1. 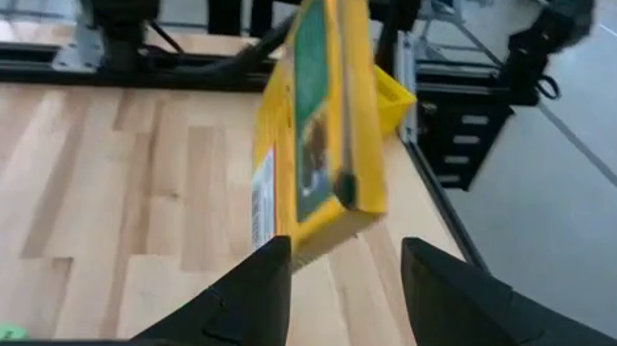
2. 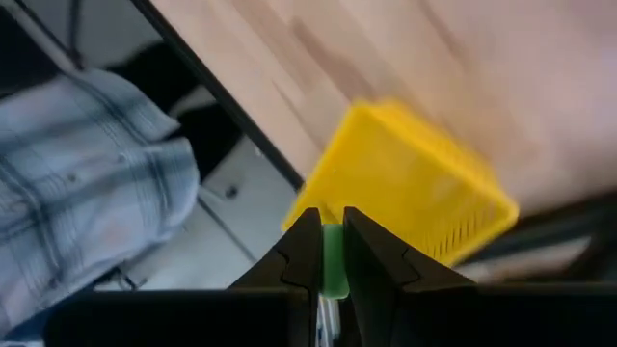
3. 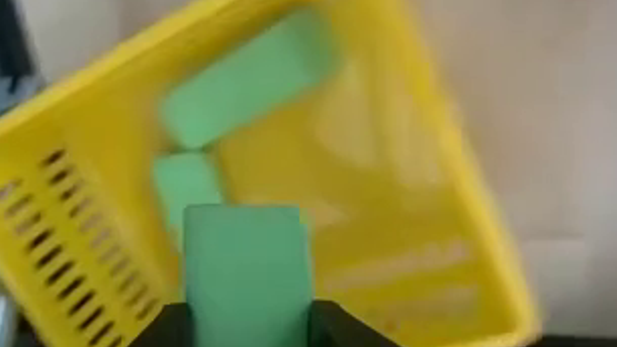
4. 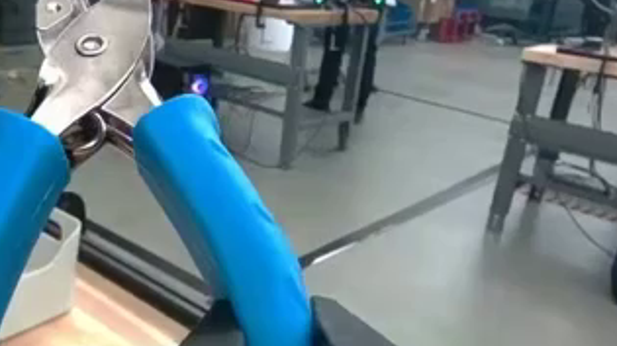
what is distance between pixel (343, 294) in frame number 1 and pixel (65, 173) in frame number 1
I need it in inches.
12.0 in
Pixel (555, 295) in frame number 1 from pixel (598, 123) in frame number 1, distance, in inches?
60.8 in
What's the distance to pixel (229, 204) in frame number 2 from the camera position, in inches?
64.6 in
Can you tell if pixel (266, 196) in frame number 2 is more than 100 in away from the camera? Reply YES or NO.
NO
